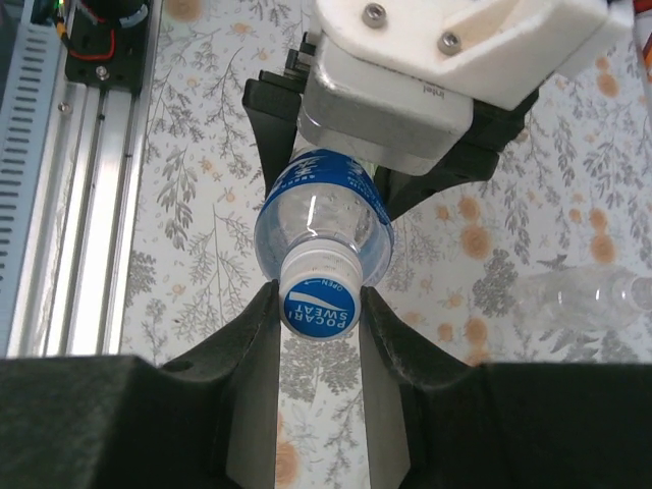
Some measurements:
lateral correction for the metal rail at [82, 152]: left: 243 mm
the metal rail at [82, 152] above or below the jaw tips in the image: above
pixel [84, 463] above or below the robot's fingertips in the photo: below
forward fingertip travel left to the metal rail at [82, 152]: 239 mm
